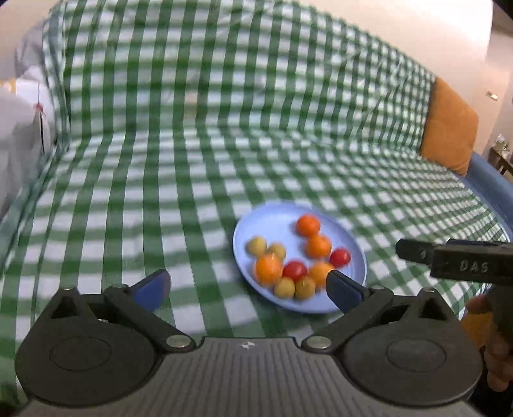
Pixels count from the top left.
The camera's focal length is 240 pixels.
[request] How broad is the yellow-green fruit at (285,287)?
[reply] Around 0.025m, I'd say.
[request] Please compare the small tan round fruit at (305,287) and the light blue plate and say which is nearer to the camera.
[reply] That's the small tan round fruit.
[request] How far does the camera sit from the yellow-green fruit at (285,287)?
[reply] That's 0.275m.
[request] Give me the depth of the orange cushion.
[reply] 0.840m or so.
